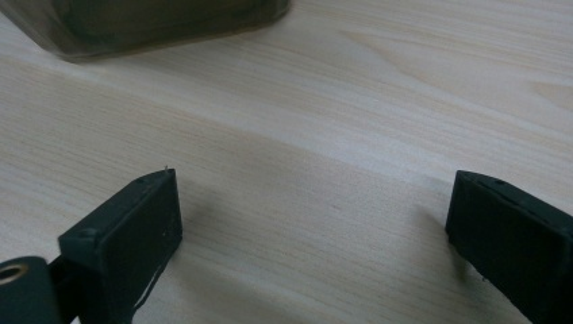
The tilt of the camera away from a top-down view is 27°.
